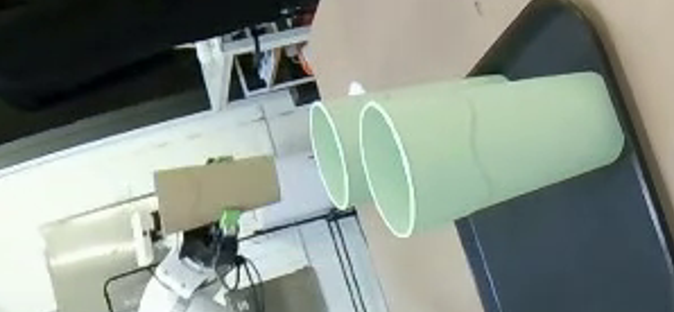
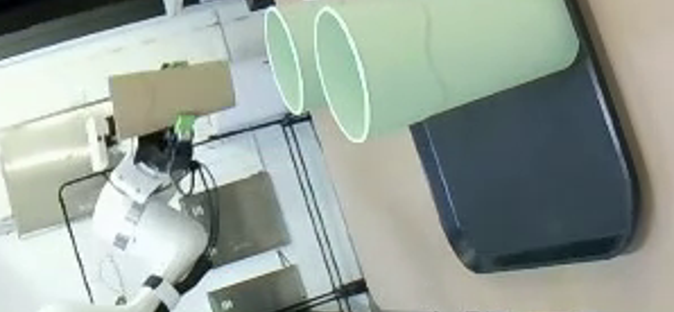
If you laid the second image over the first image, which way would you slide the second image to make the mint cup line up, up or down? down
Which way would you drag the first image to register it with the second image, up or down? up
